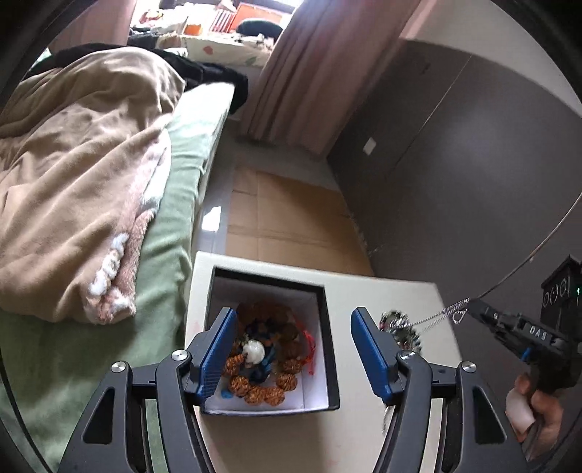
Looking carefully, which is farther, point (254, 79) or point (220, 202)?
point (254, 79)

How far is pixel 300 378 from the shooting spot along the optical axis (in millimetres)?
194

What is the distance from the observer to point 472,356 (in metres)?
0.503

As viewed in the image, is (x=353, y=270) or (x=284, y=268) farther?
(x=353, y=270)

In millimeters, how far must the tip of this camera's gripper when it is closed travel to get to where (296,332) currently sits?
83

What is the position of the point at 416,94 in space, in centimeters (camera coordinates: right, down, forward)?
(64.9, -83.3, 81.6)

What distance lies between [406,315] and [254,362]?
0.833 feet

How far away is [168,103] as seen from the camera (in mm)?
355

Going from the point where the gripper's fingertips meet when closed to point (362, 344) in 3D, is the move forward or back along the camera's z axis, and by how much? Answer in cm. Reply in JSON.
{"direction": "back", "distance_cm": 3.5}

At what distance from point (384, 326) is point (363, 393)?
104 millimetres

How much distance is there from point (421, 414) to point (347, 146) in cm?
159.8

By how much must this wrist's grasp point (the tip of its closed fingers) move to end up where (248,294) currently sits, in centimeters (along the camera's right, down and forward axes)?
(-3.9, 0.3, 6.5)

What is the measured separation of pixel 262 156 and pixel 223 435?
55.94 inches

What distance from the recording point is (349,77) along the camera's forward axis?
3.492ft

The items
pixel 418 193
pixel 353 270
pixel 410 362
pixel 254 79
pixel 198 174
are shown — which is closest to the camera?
pixel 410 362

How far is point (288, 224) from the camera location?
3.376 ft

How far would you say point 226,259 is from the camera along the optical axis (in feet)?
0.839

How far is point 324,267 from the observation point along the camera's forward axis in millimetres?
955

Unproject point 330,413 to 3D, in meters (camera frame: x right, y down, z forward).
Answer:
(0.039, 0.167, 0.188)

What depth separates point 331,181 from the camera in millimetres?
1483

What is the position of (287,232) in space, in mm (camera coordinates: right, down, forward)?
(-25, -91, 996)

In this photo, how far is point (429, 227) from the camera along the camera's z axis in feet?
2.558

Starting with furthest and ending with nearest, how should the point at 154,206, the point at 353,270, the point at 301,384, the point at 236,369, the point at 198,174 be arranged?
the point at 353,270, the point at 198,174, the point at 154,206, the point at 301,384, the point at 236,369

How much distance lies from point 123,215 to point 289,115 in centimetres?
140.6

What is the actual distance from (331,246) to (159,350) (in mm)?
947

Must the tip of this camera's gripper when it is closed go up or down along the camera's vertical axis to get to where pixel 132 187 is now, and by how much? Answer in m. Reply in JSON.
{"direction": "up", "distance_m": 0.117}

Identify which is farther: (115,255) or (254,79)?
(254,79)
